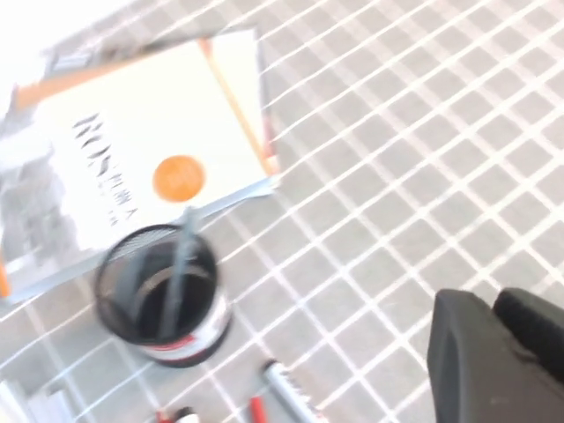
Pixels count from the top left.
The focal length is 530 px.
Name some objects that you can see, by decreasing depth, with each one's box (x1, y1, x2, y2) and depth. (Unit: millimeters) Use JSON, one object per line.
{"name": "white book", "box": [0, 30, 278, 301], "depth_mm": 513}
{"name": "white marker pen", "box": [263, 360, 329, 423], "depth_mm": 421}
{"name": "gray stick", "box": [159, 207, 196, 338], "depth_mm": 408}

